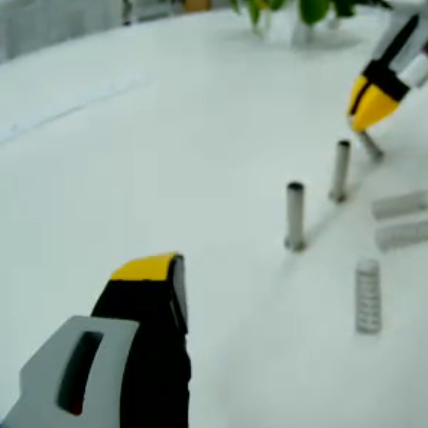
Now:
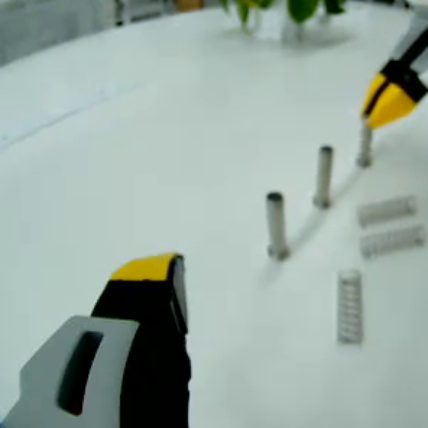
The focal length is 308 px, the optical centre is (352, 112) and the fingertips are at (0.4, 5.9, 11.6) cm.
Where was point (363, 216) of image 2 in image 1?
[378, 210]
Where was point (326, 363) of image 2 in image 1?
[342, 354]
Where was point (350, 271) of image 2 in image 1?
[368, 261]
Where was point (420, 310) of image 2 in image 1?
out of view
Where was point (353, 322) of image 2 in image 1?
[371, 312]
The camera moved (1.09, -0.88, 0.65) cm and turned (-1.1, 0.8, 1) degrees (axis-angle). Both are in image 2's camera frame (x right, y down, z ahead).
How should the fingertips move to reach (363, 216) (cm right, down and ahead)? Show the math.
Same point in image 1: (378, 210)
Lens distortion: small
Corrected for the turn = (378, 210) rotated by (1.1, -0.8, -1) degrees = (375, 203)
Shift in y = 203 - 216 = -13 px
Pixels from centre = 203 - 112 = 91 px
Depth = (focal length * move down - pixels from centre * move ahead) / shift = (308 * (-0.88) - 91 * 0.65) / (-13) = (-271.04 - 59.15) / (-13) = -330.19 / (-13) = 25.4 cm
Right of the camera: about 0.9 cm
Down from the camera: about 8.9 cm
From the fingertips = (right, down, depth) - fingertips = (0.9, 8.9, 25.4) - (0.4, 5.9, 11.6) = (0.5, 3.0, 13.8) cm
Between the fingers? no
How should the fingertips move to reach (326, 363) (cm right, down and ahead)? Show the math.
Same point in image 1: (342, 354)
Lens distortion: too large to triangulate
Depth: about 13.4 cm
Right of the camera: about -1.6 cm
Down from the camera: about 14.6 cm
From the fingertips = (right, down, depth) - fingertips = (-1.6, 14.6, 13.4) - (0.4, 5.9, 11.6) = (-2.0, 8.7, 1.8) cm
Between the fingers? no
